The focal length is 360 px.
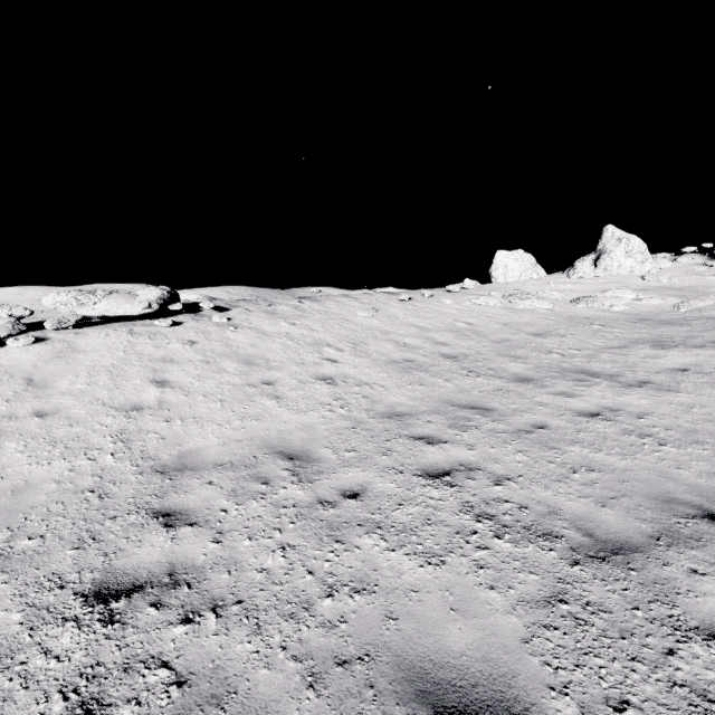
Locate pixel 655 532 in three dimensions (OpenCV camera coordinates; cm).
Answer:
(351, 206, 422)

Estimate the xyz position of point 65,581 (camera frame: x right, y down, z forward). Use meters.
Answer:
(-2.94, 2.26, 3.60)

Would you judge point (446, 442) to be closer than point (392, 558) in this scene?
No

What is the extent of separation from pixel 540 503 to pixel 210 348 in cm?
863

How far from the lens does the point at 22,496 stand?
479 centimetres

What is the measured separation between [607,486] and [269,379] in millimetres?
6798

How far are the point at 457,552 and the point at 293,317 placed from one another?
34.9 ft

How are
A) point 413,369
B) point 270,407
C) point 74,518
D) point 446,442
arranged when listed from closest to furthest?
1. point 74,518
2. point 446,442
3. point 270,407
4. point 413,369

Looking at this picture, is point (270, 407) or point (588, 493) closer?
point (588, 493)

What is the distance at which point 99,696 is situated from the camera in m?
2.70

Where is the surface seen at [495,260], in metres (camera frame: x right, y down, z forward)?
(9.64, -6.75, 24.98)

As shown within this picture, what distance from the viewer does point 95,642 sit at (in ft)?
10.0

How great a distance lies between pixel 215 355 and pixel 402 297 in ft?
30.4

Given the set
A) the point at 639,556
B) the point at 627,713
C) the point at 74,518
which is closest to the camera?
the point at 627,713

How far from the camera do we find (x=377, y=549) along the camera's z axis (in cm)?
408

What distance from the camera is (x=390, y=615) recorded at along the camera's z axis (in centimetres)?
333

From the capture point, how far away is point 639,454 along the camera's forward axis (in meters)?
5.95

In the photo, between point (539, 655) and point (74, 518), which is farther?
point (74, 518)

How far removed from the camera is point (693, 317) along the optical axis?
13.4 meters

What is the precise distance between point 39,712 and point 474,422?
6.59 m

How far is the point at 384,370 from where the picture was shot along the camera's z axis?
9594 mm

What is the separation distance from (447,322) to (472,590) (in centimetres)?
1126

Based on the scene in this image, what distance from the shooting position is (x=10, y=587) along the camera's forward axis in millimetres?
3523
